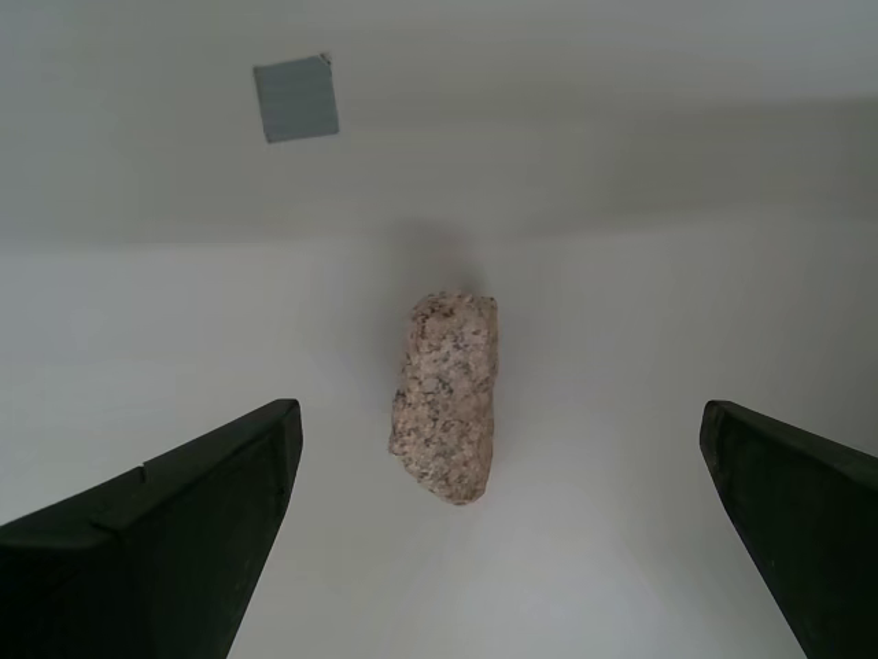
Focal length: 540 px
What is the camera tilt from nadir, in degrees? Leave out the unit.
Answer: 8
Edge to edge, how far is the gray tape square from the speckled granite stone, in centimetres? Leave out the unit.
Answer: 5.9
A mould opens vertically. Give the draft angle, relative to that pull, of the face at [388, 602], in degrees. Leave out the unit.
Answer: 90
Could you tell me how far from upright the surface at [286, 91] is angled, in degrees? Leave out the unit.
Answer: 90
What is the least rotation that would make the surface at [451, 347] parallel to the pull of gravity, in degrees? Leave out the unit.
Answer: 63
